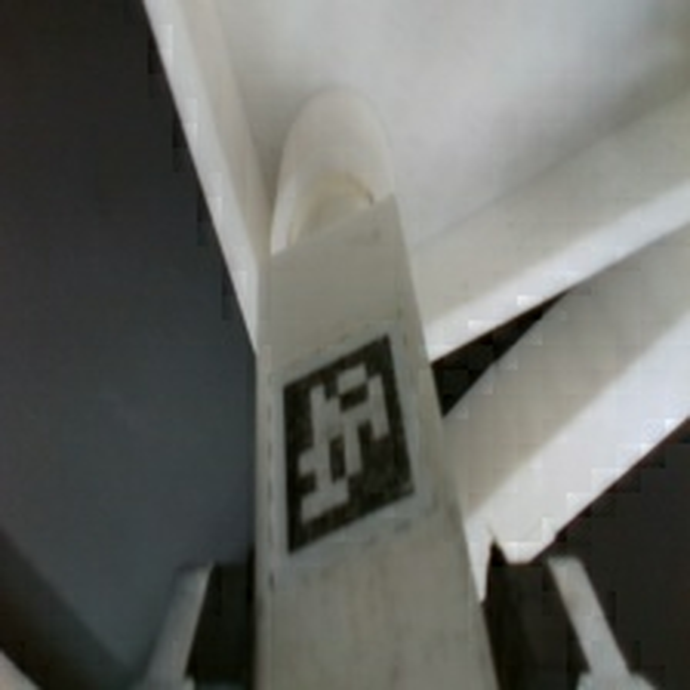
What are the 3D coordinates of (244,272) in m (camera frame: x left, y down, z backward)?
(0.025, -0.009, -0.117)

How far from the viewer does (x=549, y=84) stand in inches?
5.51

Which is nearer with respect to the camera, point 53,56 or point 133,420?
point 53,56

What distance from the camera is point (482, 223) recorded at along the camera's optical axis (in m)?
0.150

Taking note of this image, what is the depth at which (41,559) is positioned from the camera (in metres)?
0.189

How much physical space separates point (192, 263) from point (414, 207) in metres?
0.070

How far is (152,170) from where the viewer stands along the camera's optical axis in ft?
0.472

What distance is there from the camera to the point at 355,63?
136 mm

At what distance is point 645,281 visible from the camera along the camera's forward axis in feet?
0.444

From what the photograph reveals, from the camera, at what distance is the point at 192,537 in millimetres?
189

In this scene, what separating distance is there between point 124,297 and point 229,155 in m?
0.055

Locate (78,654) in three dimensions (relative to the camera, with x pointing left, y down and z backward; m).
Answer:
(0.115, 0.075, -0.207)

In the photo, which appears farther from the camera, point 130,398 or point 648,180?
point 130,398

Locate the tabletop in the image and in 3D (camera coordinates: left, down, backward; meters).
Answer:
(494, 124), at (-0.042, -0.035, -0.143)

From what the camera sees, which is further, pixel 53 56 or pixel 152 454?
pixel 152 454

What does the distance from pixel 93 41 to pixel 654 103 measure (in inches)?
6.26

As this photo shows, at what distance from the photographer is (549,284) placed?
13.8 centimetres

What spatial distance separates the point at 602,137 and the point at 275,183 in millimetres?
98

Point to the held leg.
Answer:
[346, 401]
